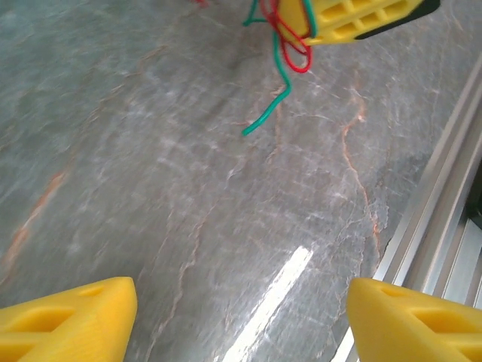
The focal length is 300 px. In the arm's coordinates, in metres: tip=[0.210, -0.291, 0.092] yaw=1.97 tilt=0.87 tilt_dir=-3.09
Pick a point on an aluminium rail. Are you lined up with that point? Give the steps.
Aluminium rail: pixel (444, 219)
Spot straight below the gripper: (189, 291)
Offset right in the image ≈ 0.218 m
Offset up in the image ≈ 0.056 m
Image right, in the arm's axes = (cos(yaw), sin(yaw)) = (cos(1.97), sin(1.97)) = (-0.389, 0.921)
Image up, in the arm's axes = (-sin(yaw), cos(yaw)) = (-0.921, -0.389)
Move = offset right × image right + offset up × image up = 0.218 × (-0.389, 0.921) + 0.056 × (-0.921, -0.389) = (-0.136, 0.179) m
Target = tip + move = (0.210, -0.291) + (-0.136, 0.179) = (0.074, -0.112) m
Length of the move = √((-0.136)² + 0.179²) = 0.225 m
Lined up (within 0.02 m)? 0.225 ≥ 0.02, so no
